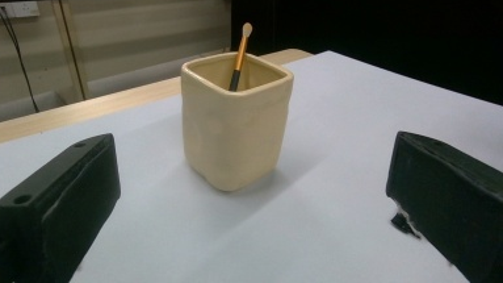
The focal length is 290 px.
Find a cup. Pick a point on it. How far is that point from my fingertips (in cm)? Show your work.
Where the fingertips would meet: pixel (251, 141), depth ≈ 11.2 cm
Cup: pixel (238, 125), depth ≈ 22.6 cm
Ahead = object depth − fingertip depth = 22.6 − 11.2 = 11.4 cm
Right of the fingertips ≈ 0.1 cm
Down from the fingertips ≈ -0.6 cm
Distance = √(ahead² + right² + down²) = √(11.4² + 0.1² + (-0.6)²) = 11.4 cm
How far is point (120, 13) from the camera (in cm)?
137.1
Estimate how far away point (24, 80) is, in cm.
120.7
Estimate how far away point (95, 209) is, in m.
0.08
